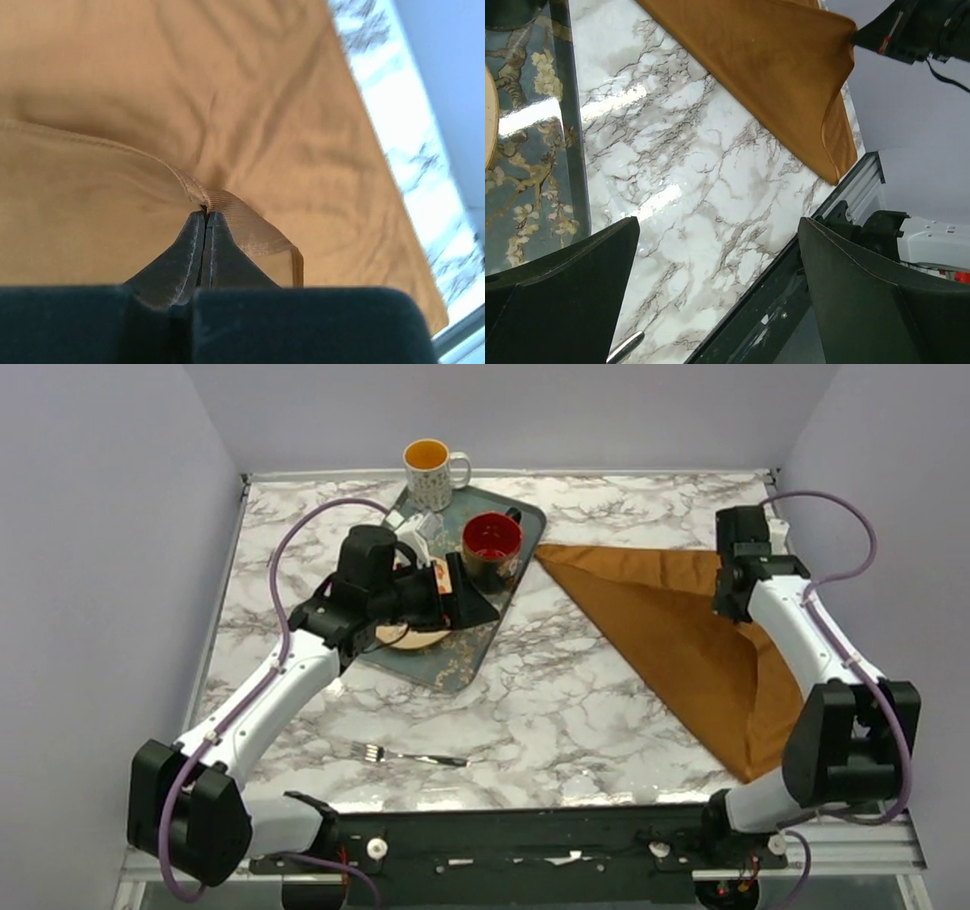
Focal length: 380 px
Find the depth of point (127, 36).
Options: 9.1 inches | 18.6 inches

9.1 inches

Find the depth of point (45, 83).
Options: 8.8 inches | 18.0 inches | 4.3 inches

8.8 inches

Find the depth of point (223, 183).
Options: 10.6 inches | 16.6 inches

10.6 inches

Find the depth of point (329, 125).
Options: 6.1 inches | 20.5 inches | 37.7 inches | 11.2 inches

11.2 inches

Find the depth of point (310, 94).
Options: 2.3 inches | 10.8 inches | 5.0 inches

10.8 inches

